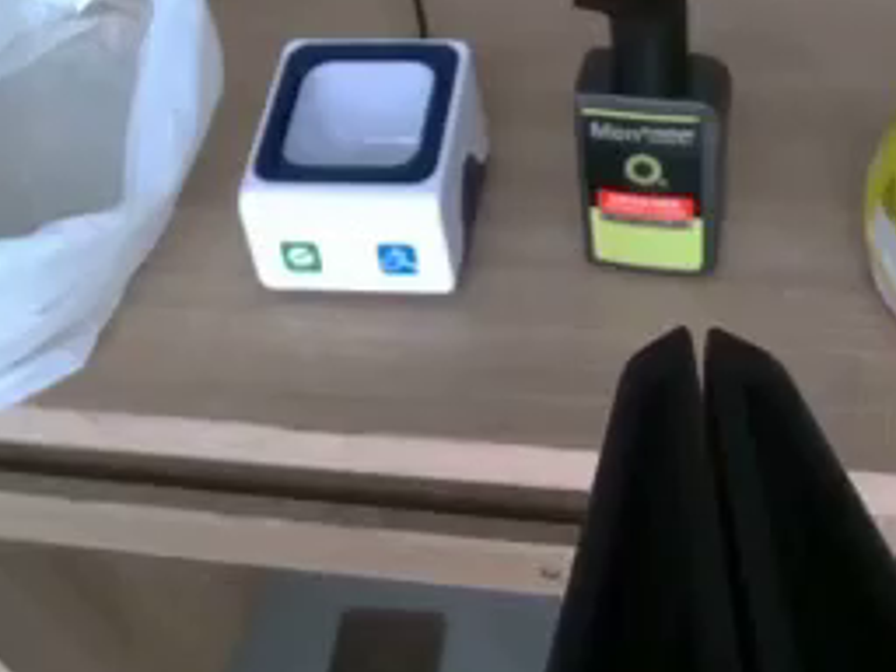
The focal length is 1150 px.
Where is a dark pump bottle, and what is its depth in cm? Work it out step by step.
Position in the image: (652, 96)
Edges: (575, 125), (722, 125)
Size in pixels = 722 − 575 = 147 px
Physical size ≈ 6.2 cm
Depth = focal length × physical size / size in pixels = 1150 × 6.2 / 147 = 48.5 cm
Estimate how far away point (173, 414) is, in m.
0.495
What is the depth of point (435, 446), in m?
0.490
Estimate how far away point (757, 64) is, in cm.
62.1
